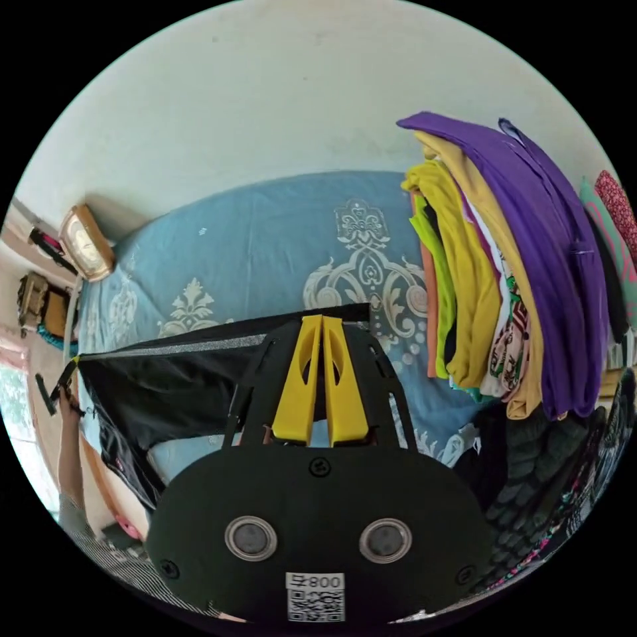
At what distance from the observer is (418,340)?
0.263 m

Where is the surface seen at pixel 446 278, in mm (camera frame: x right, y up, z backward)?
(167, 64, -214)

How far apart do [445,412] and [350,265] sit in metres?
0.283

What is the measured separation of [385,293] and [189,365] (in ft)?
1.194

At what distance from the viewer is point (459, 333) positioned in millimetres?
156

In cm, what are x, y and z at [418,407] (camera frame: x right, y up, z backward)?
(14.6, -12.4, -24.5)

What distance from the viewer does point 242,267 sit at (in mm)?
316

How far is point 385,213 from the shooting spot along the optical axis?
0.306 m

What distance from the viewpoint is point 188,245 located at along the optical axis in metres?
0.344

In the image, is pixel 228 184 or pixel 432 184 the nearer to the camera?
pixel 432 184

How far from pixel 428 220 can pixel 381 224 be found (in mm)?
94

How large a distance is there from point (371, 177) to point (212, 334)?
45.0 cm

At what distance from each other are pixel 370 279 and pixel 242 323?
0.218 metres

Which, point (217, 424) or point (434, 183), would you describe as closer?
point (434, 183)

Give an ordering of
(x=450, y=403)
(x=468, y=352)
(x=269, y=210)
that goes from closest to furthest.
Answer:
(x=468, y=352), (x=450, y=403), (x=269, y=210)

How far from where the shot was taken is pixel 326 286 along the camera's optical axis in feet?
0.960

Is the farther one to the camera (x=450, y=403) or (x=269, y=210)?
(x=269, y=210)

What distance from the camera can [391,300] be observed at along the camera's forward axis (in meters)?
0.278

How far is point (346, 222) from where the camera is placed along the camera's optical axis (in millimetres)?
309

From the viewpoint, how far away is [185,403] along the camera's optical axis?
0.281m

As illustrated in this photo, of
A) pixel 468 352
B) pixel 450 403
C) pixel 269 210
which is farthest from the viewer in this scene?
pixel 269 210

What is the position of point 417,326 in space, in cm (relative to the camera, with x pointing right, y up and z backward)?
(14.7, -0.1, -26.7)

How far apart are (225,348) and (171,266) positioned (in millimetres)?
269
